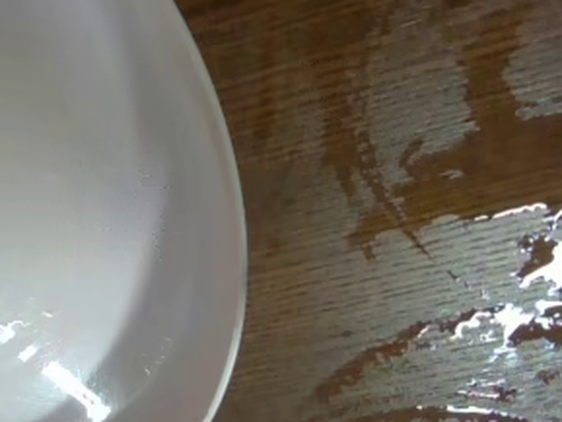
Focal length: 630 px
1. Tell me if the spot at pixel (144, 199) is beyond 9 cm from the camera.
Yes.
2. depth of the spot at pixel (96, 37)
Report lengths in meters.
0.147 m.
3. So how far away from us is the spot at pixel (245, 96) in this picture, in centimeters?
16.8 cm.
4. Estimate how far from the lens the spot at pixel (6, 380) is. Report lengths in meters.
0.171 m.
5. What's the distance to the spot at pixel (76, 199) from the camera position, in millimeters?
160 mm.
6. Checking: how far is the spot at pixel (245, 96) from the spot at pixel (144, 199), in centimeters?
3.8 cm.
